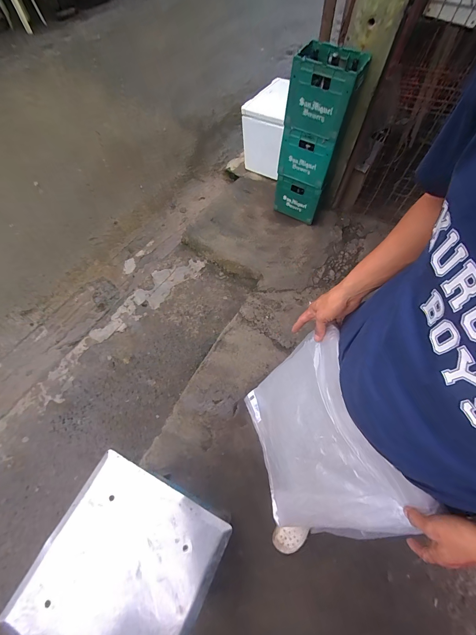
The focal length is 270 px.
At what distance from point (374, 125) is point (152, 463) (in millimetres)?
1978

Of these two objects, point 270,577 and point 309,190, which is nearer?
point 270,577

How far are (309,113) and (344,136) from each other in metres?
0.233

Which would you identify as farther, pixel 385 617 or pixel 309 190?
pixel 309 190

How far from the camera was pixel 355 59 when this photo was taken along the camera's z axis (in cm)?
121.3

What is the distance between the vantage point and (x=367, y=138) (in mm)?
1466

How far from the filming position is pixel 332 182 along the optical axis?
1687 millimetres

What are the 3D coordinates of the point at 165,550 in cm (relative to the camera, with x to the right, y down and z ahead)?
(-17.2, 55.1, 63.6)

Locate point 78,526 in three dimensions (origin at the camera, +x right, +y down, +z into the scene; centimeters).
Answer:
(-38.6, 50.8, 65.1)

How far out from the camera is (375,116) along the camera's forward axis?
1385 millimetres

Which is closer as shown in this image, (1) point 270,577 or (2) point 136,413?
(1) point 270,577

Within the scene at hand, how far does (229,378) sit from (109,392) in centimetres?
69.6

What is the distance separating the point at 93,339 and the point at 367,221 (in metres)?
1.930

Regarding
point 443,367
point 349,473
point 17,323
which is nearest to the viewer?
point 443,367

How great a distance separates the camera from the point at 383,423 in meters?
0.380

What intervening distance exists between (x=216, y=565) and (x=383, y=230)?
6.416ft

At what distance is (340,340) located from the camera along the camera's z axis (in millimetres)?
529

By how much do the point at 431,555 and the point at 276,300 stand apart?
125.2cm

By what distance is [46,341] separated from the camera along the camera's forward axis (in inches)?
65.24

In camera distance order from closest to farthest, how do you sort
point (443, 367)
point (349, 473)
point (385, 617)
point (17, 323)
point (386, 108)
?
point (443, 367), point (349, 473), point (385, 617), point (386, 108), point (17, 323)

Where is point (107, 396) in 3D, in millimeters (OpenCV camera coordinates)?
(-716, 436, 1474)

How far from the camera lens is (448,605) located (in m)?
0.905

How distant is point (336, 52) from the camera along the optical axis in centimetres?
121.2
